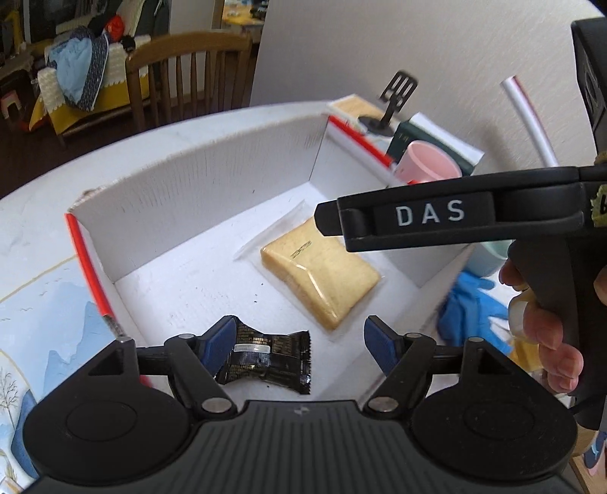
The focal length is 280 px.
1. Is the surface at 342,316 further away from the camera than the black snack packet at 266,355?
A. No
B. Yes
B
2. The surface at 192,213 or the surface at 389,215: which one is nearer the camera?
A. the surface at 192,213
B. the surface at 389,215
B
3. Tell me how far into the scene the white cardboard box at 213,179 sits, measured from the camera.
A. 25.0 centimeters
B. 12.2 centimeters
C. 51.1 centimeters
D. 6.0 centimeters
A
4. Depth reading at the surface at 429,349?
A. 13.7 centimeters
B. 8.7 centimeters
B
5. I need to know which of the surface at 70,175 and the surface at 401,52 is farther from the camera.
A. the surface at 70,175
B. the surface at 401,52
B
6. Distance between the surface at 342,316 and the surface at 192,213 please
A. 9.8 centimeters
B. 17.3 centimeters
B
